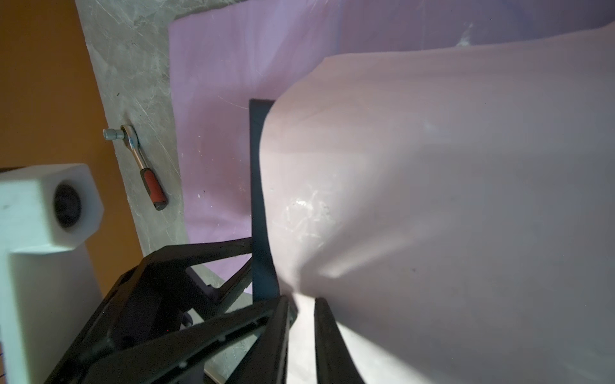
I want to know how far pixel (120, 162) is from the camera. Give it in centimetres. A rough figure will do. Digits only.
43

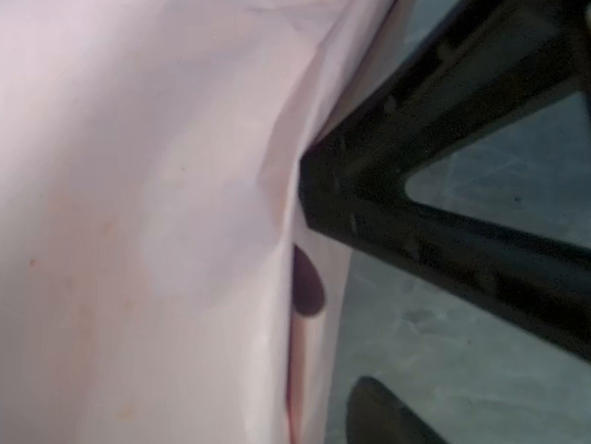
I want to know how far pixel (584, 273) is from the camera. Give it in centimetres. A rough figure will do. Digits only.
9

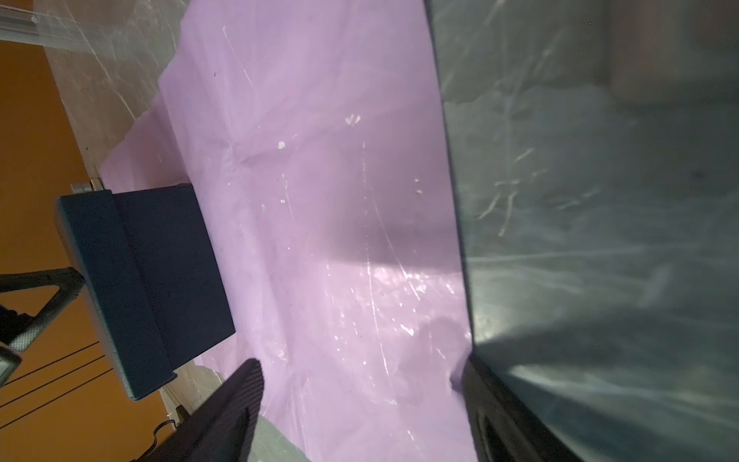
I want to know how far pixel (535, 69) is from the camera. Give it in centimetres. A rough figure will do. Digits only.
6

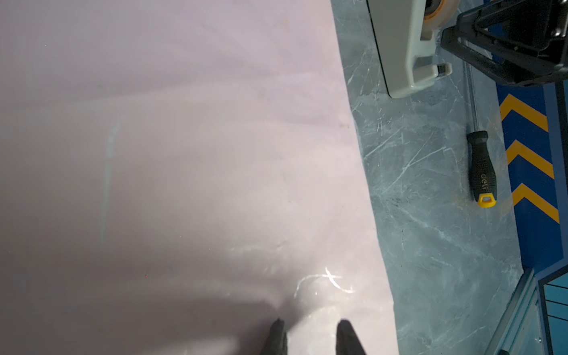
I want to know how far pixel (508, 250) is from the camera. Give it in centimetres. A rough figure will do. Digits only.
43

